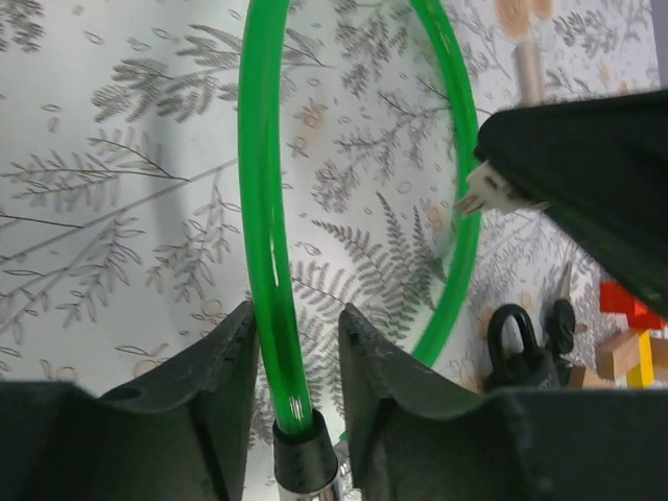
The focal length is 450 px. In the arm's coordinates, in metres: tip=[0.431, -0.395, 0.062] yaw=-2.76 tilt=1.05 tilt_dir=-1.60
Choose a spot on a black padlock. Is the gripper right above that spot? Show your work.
Black padlock: pixel (527, 370)
Going straight down, the gripper lands at: (236, 304)
Offset right in the image ≈ 0.185 m
Offset up in the image ≈ -0.045 m
Image right, in the arm's axes = (cos(yaw), sin(yaw)) = (cos(-2.76), sin(-2.76)) = (-0.928, -0.372)
Image up, in the arm's axes = (-sin(yaw), cos(yaw)) = (0.372, -0.928)
Move = offset right × image right + offset up × image up = 0.185 × (-0.928, -0.372) + (-0.045) × (0.372, -0.928) = (-0.188, -0.027) m
New position = tip + move = (0.431, -0.395) + (-0.188, -0.027) = (0.243, -0.422) m
Distance to move = √((-0.188)² + (-0.027)²) = 0.190 m
Lined up (within 0.02 m)? 0.190 ≥ 0.02, so no
